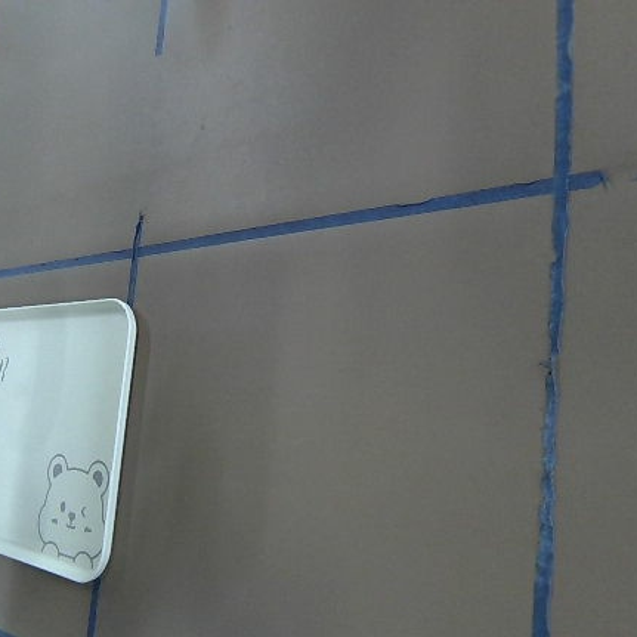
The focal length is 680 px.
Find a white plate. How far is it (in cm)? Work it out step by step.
Position in the image: (52, 365)
Edge pixels: (10, 556), (41, 306)
Size in the image = sqrt((41 - 10)**2 + (556 - 306)**2) = 252 px
Physical size ~ 26.9 cm
Distance = focal length * physical size / size in the image = 680 * 26.9 / 252 = 72.6 cm
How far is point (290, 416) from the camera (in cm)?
51.7
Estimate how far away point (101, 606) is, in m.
0.623
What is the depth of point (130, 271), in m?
0.670
